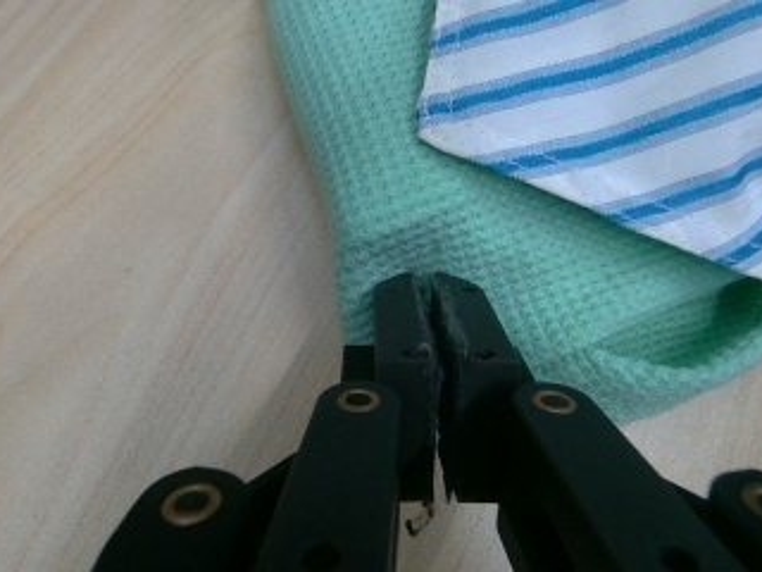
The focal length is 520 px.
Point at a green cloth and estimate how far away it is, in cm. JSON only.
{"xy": [494, 239], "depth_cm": 9.7}
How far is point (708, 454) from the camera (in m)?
0.112
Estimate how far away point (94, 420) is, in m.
0.108
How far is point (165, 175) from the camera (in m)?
0.124
